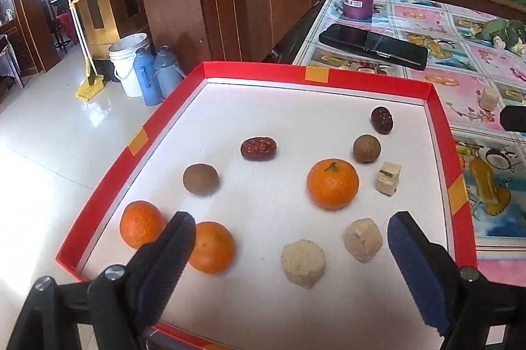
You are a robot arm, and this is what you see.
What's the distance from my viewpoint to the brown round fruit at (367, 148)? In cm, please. 21.2
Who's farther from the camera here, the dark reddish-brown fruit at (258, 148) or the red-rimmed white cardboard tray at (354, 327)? dark reddish-brown fruit
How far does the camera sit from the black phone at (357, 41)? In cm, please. 40.7
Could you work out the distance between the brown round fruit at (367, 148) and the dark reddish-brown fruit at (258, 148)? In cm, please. 8.5
